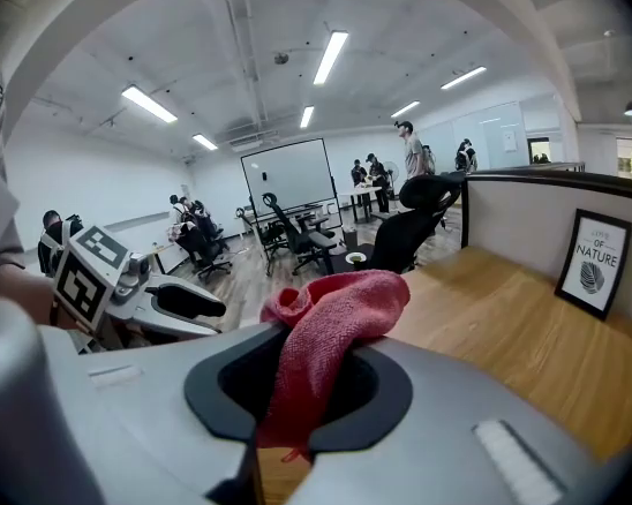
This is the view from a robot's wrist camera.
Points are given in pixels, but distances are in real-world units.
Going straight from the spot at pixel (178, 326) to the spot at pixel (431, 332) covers 0.4 m.
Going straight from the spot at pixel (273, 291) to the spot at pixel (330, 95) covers 5.3 m.
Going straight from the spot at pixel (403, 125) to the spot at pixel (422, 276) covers 3.0 m.
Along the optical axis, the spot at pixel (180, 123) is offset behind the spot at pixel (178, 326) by 2.6 m.
